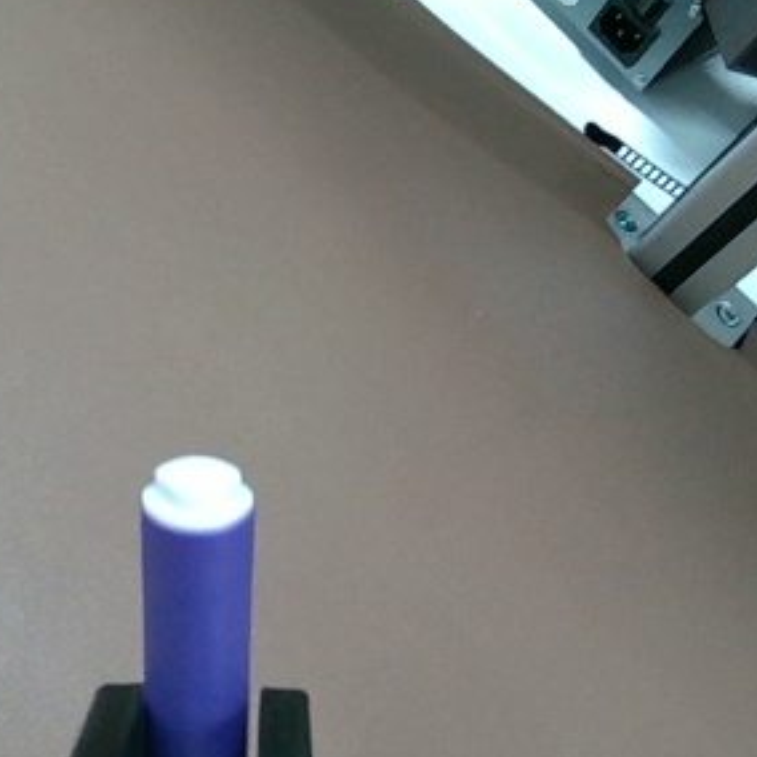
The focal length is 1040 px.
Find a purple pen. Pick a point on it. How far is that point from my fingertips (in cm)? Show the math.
Where the fingertips would meet: pixel (202, 751), depth ≈ 16.4 cm
Purple pen: pixel (201, 590), depth ≈ 13.6 cm
Forward = object depth - fingertip depth = 13.6 - 16.4 = -2.8 cm
Right of the fingertips ≈ 0.2 cm
Down from the fingertips ≈ -3.2 cm
Distance = √(forward² + right² + down²) = √((-2.8)² + 0.2² + (-3.2)²) = 4.3 cm
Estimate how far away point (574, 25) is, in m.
0.521
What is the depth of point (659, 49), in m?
0.494
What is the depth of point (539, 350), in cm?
40.3
